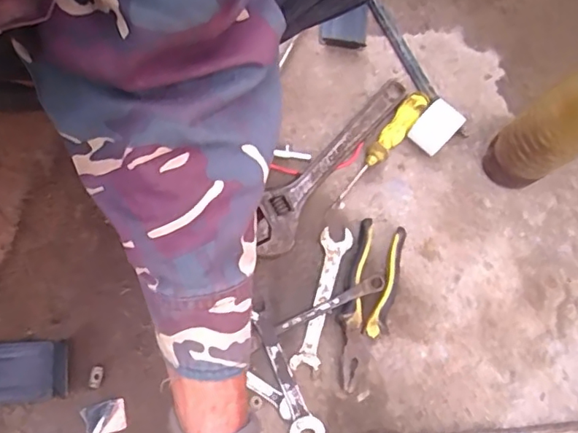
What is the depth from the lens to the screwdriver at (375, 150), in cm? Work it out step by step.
Opposite edges: (423, 94), (337, 208)
Actual span parallel to the image plane ≈ 17.6 cm
Span in pixels = √((423 - 337)² + (208 - 94)²) = 143 px
Focal length ≈ 550 px
Distance from the camera = focal length · actual span / span in pixels = 550 · 17.6 / 143 = 67.7 cm
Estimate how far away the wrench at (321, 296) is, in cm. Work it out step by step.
Opposite edges: (347, 228), (312, 370)
Actual span parallel to the image plane ≈ 16.8 cm
Span in pixels = √((347 - 312)² + (370 - 228)²) = 146 px
Distance from the camera = focal length · actual span / span in pixels = 550 · 16.8 / 146 = 63.3 cm
